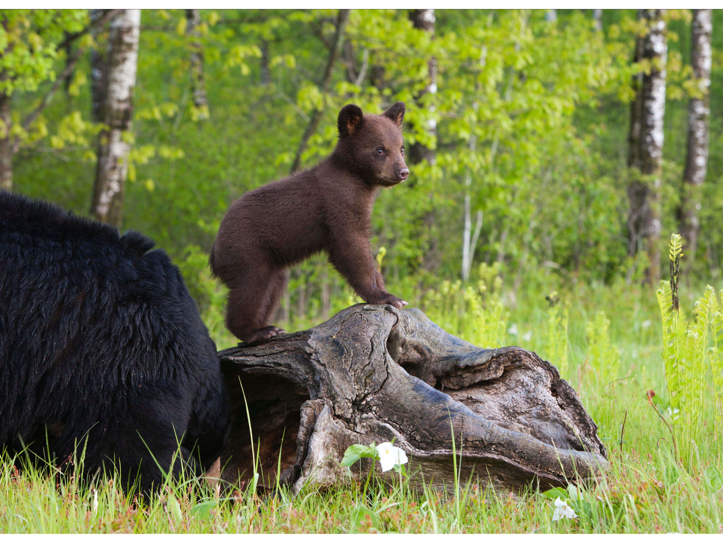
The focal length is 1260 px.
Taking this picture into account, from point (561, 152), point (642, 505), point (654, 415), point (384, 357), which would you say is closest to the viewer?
point (642, 505)

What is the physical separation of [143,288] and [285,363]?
0.85 m

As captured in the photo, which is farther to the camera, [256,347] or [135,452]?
[256,347]

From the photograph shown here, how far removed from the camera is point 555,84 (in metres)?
19.5

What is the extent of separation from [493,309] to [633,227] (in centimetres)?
1253

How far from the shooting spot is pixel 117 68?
1564 cm

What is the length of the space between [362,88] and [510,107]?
2.05 m

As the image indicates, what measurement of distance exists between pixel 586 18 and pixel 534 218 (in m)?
9.36

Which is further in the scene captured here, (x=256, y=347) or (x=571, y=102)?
(x=571, y=102)

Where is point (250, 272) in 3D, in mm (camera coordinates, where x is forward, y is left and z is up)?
(5809, 513, -5)

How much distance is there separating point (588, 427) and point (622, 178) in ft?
57.8

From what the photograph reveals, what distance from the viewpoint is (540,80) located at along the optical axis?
2220 cm

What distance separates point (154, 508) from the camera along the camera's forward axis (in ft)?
15.2

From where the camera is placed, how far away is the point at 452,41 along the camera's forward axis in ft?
52.4

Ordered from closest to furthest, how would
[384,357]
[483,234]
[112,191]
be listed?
[384,357] < [112,191] < [483,234]

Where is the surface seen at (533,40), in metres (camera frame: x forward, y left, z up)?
(19.00, -2.60, 3.49)

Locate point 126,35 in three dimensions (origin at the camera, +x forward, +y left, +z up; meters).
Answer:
(15.71, 2.94, 2.94)

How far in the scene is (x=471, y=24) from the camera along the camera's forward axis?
28.4m

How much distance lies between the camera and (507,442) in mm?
5027

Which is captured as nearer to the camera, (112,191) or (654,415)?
(654,415)

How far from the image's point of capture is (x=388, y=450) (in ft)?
15.7

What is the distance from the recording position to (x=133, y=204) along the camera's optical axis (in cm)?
2888

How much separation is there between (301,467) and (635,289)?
1276 centimetres
